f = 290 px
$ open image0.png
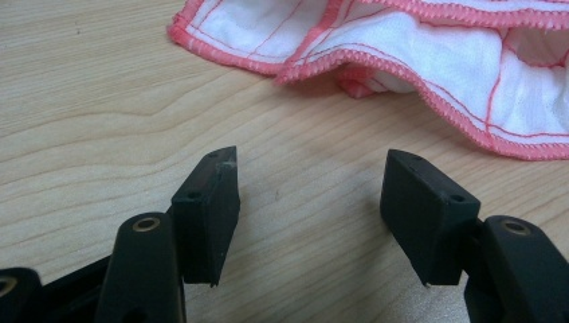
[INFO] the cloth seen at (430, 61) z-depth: 11.3 cm
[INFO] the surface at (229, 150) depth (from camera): 9.3 cm
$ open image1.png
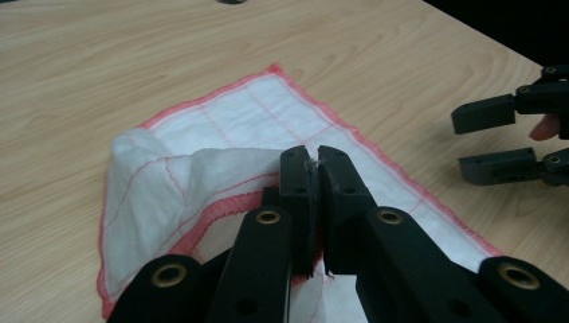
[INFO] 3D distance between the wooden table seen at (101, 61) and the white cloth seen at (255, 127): 16.4 cm
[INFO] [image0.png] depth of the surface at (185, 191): 7.0 cm
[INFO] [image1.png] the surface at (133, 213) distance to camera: 16.5 cm
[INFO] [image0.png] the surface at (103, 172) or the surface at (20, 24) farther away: the surface at (20, 24)
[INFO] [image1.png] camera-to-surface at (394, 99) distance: 28.6 cm
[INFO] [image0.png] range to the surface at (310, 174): 11.4 cm
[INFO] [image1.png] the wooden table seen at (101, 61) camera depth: 27.1 cm
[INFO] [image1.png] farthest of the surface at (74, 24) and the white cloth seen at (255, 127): the surface at (74, 24)
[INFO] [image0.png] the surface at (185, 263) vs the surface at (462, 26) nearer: the surface at (185, 263)
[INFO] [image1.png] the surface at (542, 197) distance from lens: 23.6 cm
